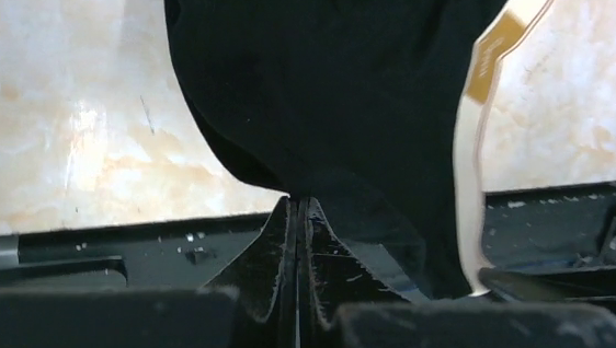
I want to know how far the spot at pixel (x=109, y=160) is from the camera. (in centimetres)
22.7 cm
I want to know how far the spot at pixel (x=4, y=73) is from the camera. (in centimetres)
19.2 cm
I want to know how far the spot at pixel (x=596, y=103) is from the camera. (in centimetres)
36.8 cm
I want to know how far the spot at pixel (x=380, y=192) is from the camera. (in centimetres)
30.1 cm
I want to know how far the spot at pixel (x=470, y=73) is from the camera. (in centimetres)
29.6 cm
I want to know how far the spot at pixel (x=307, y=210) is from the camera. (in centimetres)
13.0 cm
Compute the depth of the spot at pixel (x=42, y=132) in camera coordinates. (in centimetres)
20.9 cm
